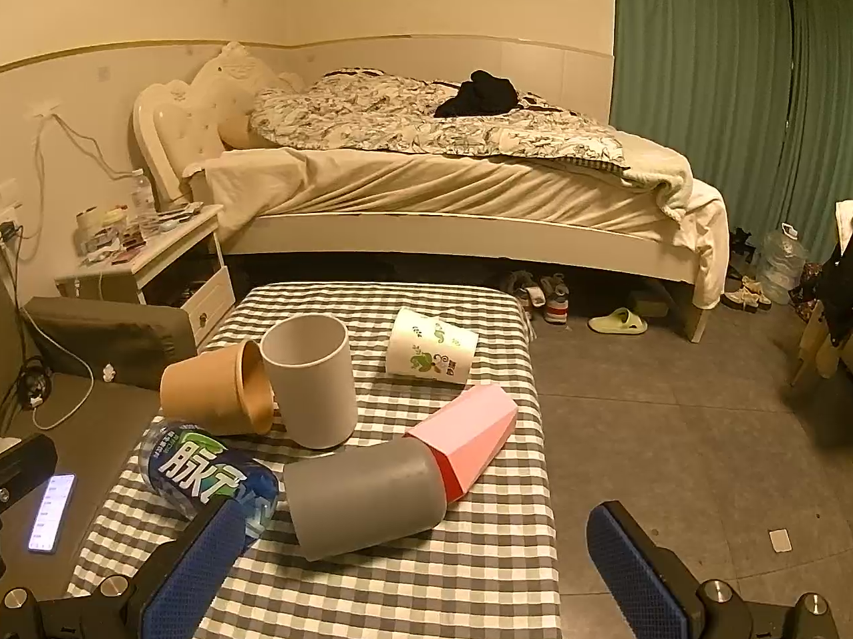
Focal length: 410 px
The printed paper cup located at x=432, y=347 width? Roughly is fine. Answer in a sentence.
From the image, the width of the printed paper cup located at x=432, y=347 is estimated at 8 cm.
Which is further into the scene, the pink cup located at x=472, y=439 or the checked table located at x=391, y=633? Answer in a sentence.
Of the pink cup located at x=472, y=439 and the checked table located at x=391, y=633, the camera is farther from the pink cup.
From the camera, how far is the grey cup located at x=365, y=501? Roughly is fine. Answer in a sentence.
In camera coordinates, the grey cup located at x=365, y=501 has a depth of 25 cm.
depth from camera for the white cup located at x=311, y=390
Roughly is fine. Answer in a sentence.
The z-distance from the camera to the white cup located at x=311, y=390 is 31 cm.
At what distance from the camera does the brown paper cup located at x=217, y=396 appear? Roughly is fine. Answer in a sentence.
The brown paper cup located at x=217, y=396 lies at roughly 32 cm from the camera.
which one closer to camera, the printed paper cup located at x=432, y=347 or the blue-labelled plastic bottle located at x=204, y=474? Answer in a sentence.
When the printed paper cup located at x=432, y=347 and the blue-labelled plastic bottle located at x=204, y=474 are compared by distance to the camera, the closer is the blue-labelled plastic bottle.
